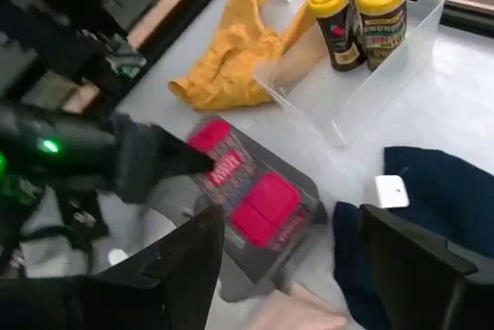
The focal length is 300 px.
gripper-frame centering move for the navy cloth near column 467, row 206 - 18.3 cm to the right, 8.0 cm down
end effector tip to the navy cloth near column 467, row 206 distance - 25.3 cm
